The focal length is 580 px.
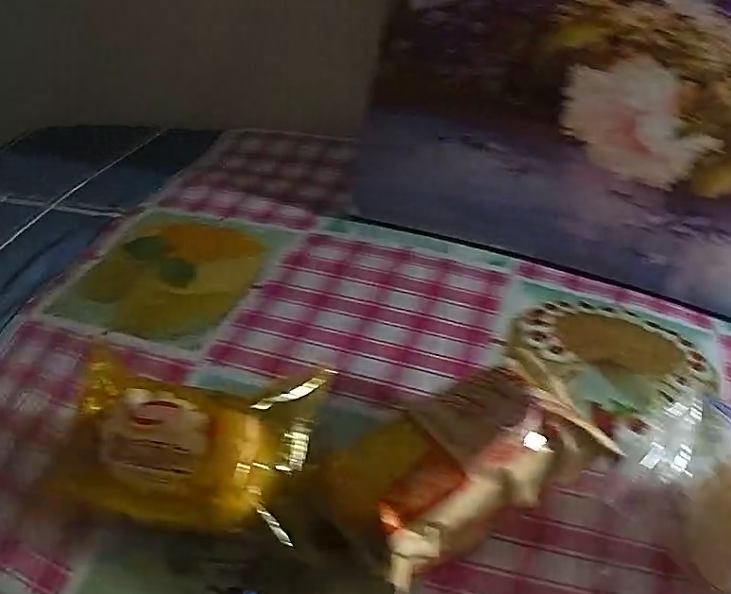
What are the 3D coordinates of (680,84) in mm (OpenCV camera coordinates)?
(160, -126, 271)

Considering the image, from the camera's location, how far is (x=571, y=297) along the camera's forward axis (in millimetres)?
306

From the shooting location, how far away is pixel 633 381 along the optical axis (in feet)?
0.829

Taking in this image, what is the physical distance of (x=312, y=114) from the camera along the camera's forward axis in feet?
1.509

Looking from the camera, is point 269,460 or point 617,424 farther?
point 617,424

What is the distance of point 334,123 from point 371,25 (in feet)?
0.277

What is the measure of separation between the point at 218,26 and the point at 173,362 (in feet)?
1.098

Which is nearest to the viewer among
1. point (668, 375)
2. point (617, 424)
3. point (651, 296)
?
point (617, 424)

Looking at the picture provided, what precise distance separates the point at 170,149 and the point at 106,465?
0.349 meters

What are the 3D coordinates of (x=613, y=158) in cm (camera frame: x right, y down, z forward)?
(13.2, -8.2, 29.7)

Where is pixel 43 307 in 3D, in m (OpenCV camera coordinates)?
(-0.186, -0.005, 0.299)

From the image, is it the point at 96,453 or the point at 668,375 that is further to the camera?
the point at 668,375

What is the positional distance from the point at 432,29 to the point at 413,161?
8.0 centimetres

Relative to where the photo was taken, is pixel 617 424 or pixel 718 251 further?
pixel 718 251

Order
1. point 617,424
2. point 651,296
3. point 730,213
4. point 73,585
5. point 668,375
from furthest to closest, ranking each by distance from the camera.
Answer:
point 651,296
point 730,213
point 668,375
point 617,424
point 73,585

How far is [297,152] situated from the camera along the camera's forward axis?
442 millimetres

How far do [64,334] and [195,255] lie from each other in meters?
0.089

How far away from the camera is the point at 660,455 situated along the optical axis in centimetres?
17.5

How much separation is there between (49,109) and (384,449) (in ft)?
1.900

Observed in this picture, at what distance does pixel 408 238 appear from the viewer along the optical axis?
346 millimetres

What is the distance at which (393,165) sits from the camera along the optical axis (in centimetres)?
34.4

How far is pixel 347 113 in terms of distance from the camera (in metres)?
0.450

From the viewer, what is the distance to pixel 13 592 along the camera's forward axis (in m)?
0.169
